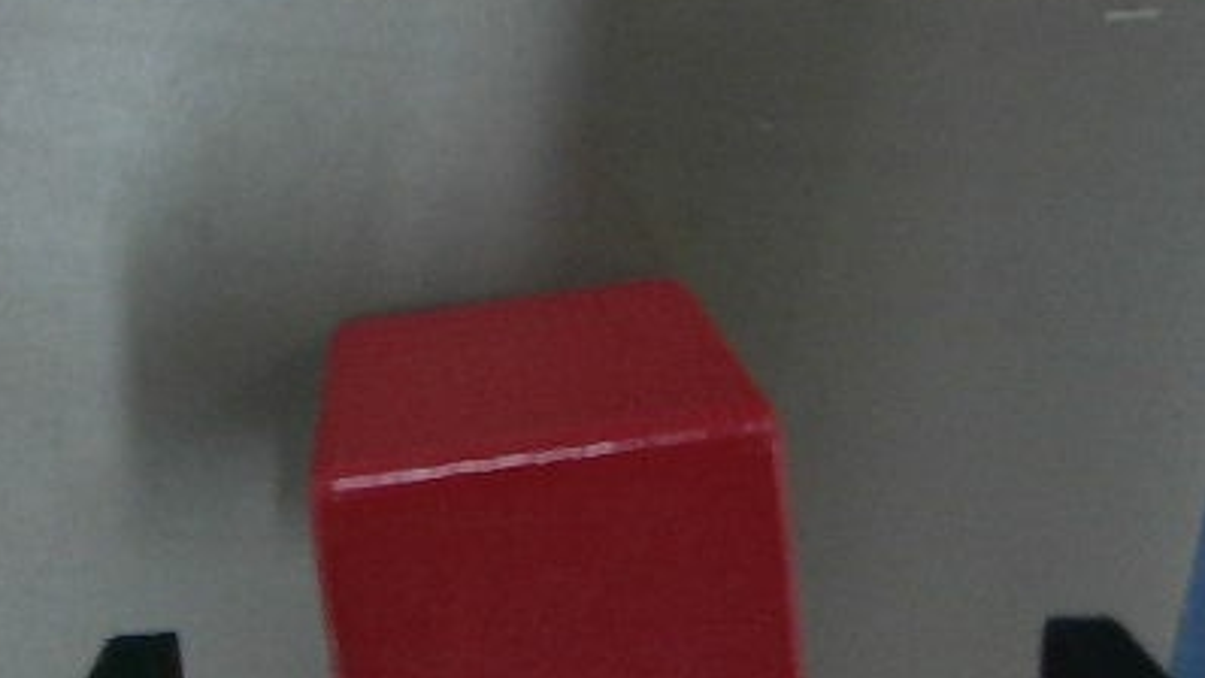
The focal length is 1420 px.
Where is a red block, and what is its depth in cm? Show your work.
Location: (549, 488)
Edges: (328, 610), (785, 551)
Span in pixels = sqrt((785 - 328)**2 + (610 - 551)**2) = 461 px
True span ~ 4.8 cm
Distance = focal length * true span / span in pixels = 1420 * 4.8 / 461 = 14.8 cm
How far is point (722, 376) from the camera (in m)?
0.160
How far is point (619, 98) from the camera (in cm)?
18.9
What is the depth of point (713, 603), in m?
0.150
